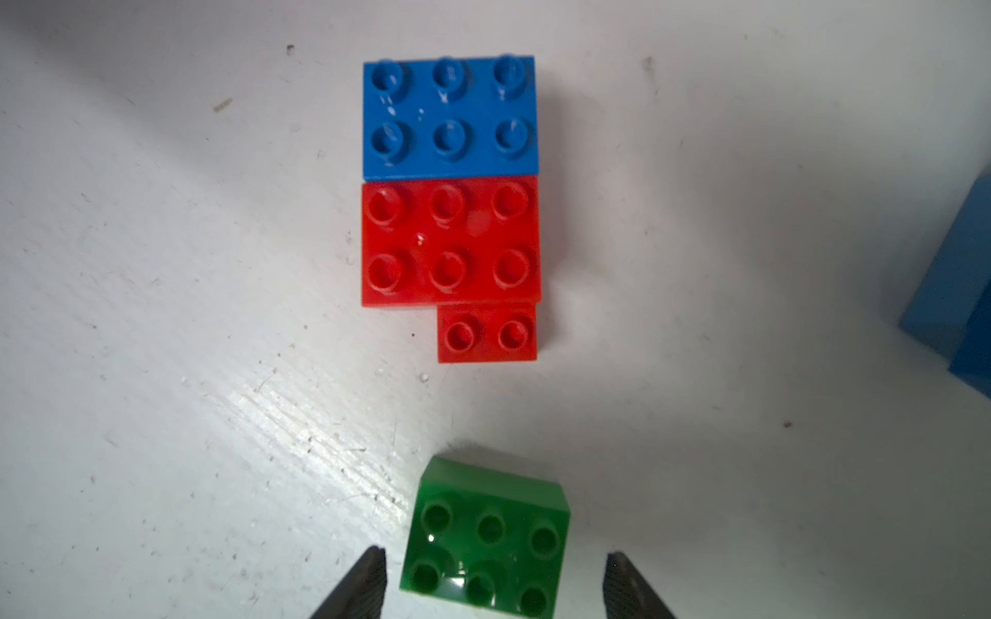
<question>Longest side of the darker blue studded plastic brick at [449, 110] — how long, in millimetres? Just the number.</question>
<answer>47</answer>
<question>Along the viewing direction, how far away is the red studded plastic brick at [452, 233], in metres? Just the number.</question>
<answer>0.095</answer>
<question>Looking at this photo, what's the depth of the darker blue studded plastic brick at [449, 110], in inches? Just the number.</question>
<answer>3.7</answer>
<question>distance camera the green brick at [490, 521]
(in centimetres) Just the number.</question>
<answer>10.0</answer>
